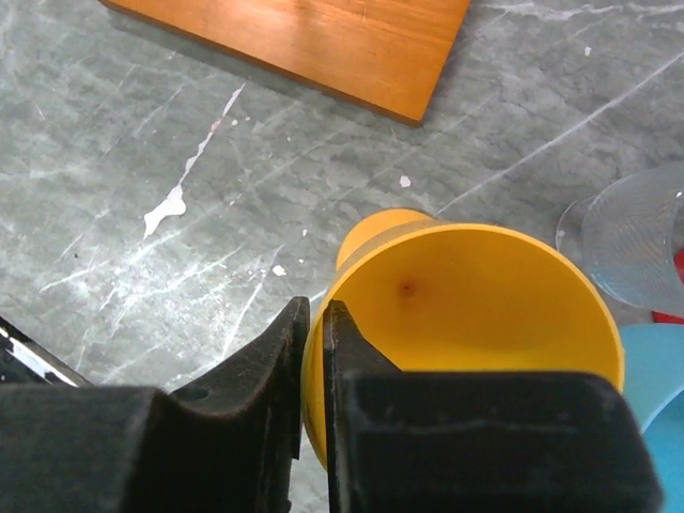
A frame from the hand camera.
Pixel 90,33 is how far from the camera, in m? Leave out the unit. 0.289
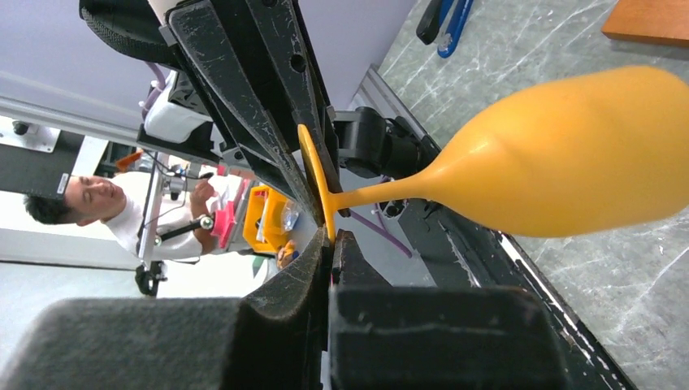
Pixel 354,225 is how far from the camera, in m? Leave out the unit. 0.676
